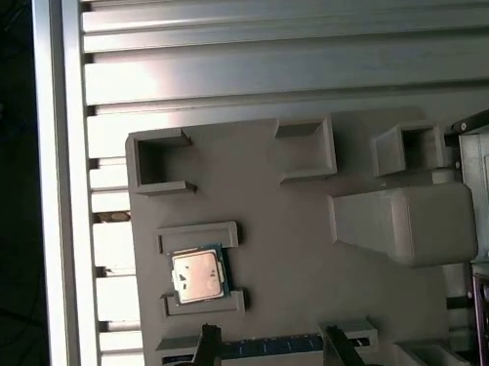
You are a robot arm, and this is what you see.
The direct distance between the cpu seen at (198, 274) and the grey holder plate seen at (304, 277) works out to seven centimetres.
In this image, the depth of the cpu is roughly twenty-six centimetres.
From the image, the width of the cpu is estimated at four centimetres.
